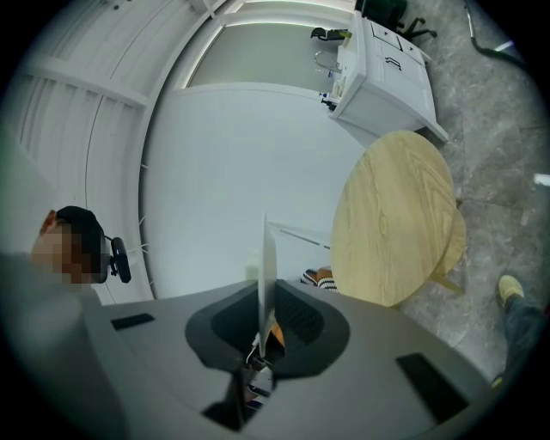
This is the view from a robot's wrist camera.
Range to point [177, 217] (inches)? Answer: Point [177, 217] sits about 45.0in away.
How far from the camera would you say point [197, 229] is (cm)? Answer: That's 114.6cm.
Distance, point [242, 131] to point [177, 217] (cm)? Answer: About 103.2cm.
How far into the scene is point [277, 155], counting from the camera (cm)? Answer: 93.8cm or so.
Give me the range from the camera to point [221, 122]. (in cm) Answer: The camera is 90.5cm from point [221, 122].
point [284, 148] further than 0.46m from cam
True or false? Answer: true
